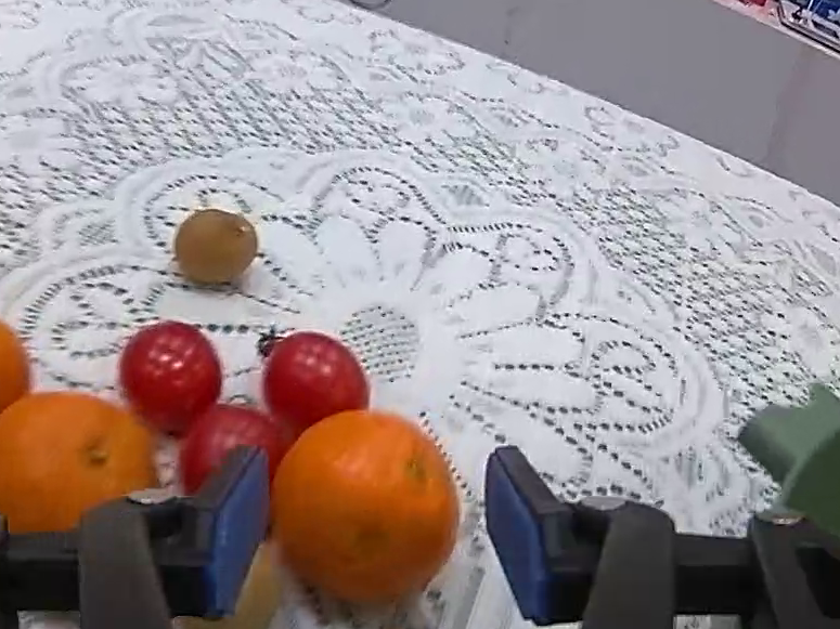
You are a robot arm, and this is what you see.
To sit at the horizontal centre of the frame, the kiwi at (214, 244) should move right.
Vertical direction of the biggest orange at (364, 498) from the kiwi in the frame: down
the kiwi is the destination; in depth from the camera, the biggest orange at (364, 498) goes farther
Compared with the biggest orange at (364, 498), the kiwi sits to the left in the photo.
